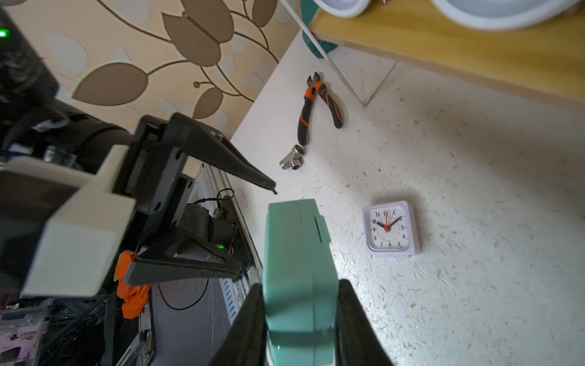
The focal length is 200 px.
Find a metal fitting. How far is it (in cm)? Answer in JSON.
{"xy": [291, 162], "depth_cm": 40.3}
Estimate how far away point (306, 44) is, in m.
0.491
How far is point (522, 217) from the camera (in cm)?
20.7
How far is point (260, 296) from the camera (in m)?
0.086
